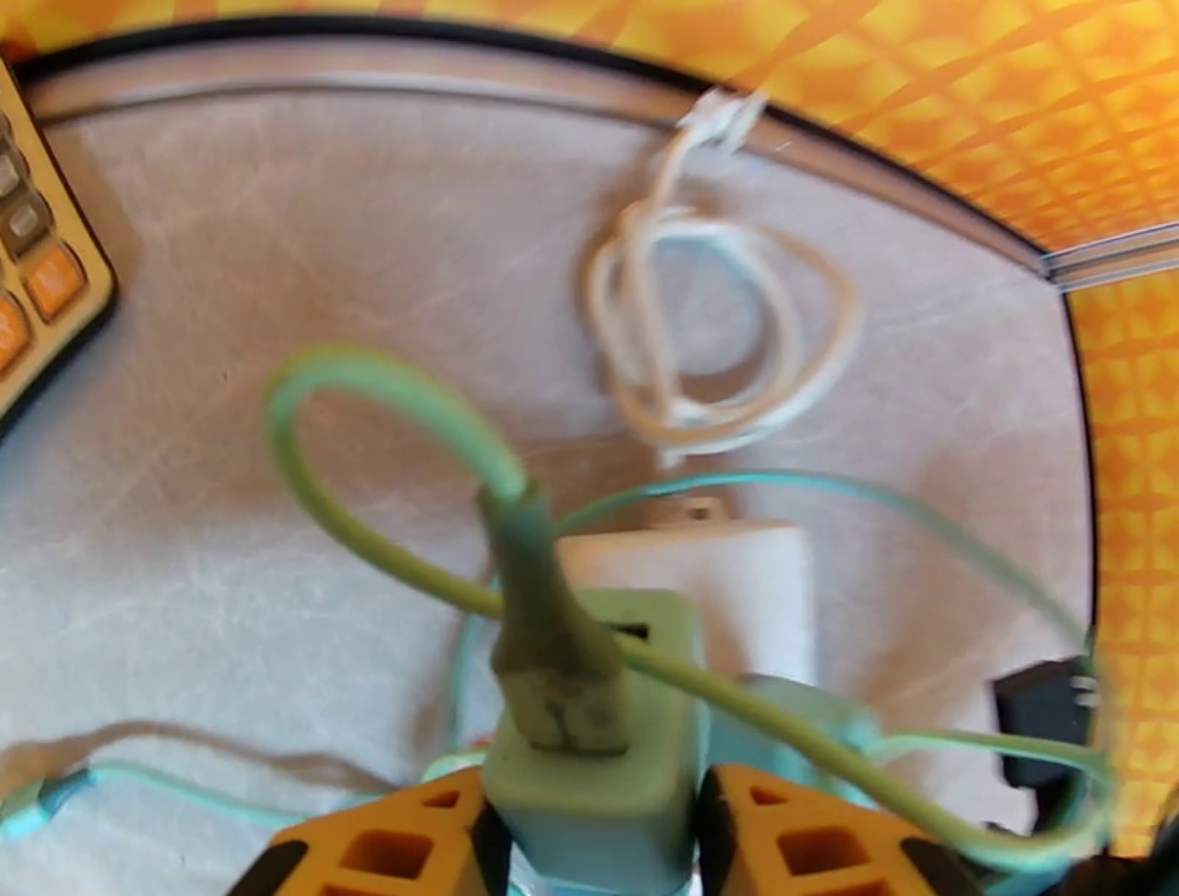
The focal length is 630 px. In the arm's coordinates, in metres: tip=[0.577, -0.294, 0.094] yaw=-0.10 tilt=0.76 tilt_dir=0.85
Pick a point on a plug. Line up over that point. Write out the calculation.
Plug: pixel (590, 737)
Where the gripper would land: (465, 684)
Error right in the image ≈ -0.016 m, ignoring height (the point only appears right of the landing spot because of the viewpoint)
Error up in the image ≈ 0.016 m, ignoring height (the point only appears below the landing spot because of the viewpoint)
Image right, in the arm's axes = (cos(yaw), sin(yaw)) = (cos(-0.10), sin(-0.10)) = (0.995, -0.100)
Image up, in the arm's axes = (-sin(yaw), cos(yaw)) = (0.100, 0.995)
Move = error right × image right + error up × image up = -0.016 × (0.995, -0.100) + 0.016 × (0.100, 0.995) = (-0.014, 0.018) m
Goal = tip + move = (0.577, -0.294) + (-0.014, 0.018) = (0.563, -0.276) m
Length of the move = √((-0.014)² + 0.018²) = 0.023 m
Lined up before moving (within 0.02 m)? 0.023 ≥ 0.02, so no
